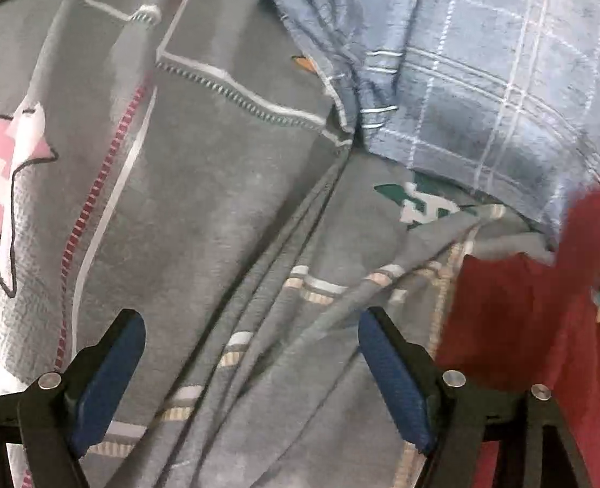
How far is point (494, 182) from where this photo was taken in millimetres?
290

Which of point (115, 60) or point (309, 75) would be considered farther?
point (309, 75)

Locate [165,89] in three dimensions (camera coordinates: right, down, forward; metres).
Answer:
(-0.072, -0.085, 0.160)

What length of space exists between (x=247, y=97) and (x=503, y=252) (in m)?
0.233

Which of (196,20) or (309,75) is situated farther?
(309,75)

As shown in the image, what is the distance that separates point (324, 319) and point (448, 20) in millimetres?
277

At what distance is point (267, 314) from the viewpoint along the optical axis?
0.181 metres

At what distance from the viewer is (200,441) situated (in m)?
0.133

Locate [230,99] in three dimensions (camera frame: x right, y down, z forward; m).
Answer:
(-0.041, -0.089, 0.191)

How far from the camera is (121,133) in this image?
133 mm

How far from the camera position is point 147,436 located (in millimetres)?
126

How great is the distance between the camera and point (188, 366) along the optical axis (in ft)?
0.493

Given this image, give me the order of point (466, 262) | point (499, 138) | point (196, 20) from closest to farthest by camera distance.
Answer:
1. point (196, 20)
2. point (466, 262)
3. point (499, 138)

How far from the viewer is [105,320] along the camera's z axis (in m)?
0.126

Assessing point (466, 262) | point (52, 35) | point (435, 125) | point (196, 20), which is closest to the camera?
point (52, 35)

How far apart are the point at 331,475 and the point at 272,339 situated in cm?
8.1

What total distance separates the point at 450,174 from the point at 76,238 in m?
0.313

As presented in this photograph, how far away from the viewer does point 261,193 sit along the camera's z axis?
194 mm

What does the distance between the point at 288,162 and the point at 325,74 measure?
3.77 inches

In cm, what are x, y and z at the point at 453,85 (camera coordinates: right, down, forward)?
(14.6, -13.9, 25.9)

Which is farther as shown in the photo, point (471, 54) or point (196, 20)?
point (471, 54)

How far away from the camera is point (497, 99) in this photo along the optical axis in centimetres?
24.4

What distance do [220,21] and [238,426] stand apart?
24.9 cm
